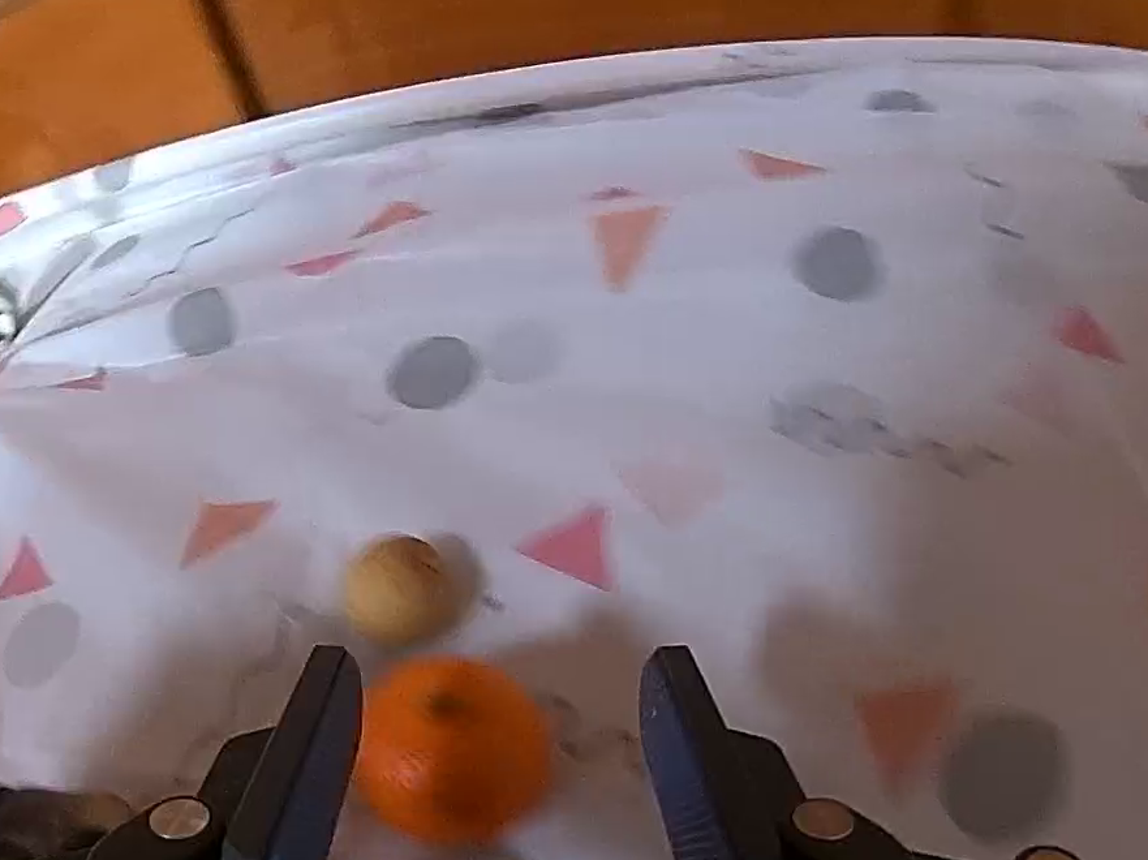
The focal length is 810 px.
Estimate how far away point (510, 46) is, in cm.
36.9
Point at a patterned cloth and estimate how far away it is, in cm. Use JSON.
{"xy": [1070, 443], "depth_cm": 18.4}
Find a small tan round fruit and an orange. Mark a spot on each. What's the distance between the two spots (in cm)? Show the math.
Small tan round fruit: at (396, 585), depth: about 18.5 cm
Orange: at (454, 756), depth: about 13.8 cm
Gap across the image: about 2.8 cm
Depth gap = 18.5 - 13.8 = 4.7 cm
Total distance = sqrt(gap across the image^2 + depth gap^2) = sqrt(2.8^2 + 4.7^2) = 5.5 cm
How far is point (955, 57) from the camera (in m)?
0.315
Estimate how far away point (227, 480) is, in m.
0.242
